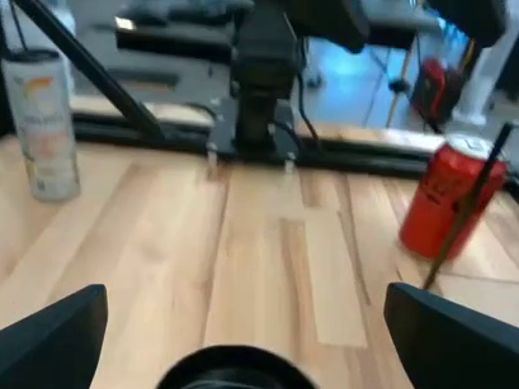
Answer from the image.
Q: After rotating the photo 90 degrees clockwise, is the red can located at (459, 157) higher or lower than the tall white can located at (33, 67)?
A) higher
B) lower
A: B
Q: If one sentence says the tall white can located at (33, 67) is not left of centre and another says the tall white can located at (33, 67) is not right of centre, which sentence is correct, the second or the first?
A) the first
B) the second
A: B
